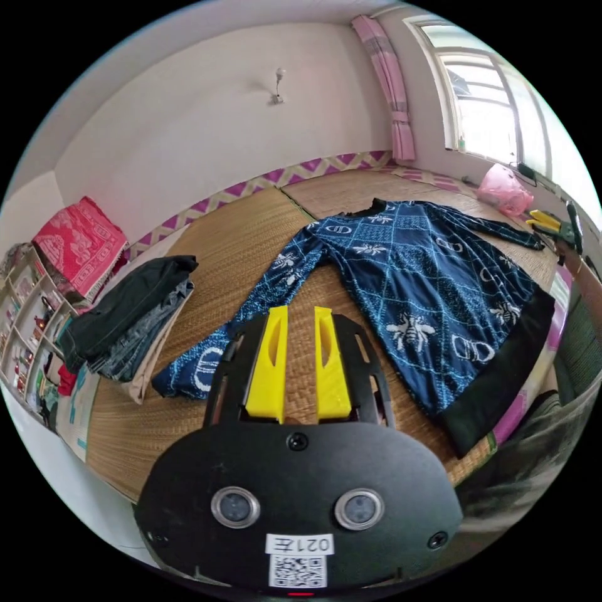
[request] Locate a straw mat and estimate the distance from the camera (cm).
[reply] [238, 251], 56.6 cm
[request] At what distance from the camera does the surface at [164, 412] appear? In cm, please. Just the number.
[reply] 22.8
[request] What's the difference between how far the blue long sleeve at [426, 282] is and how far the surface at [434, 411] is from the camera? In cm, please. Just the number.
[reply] 15.9
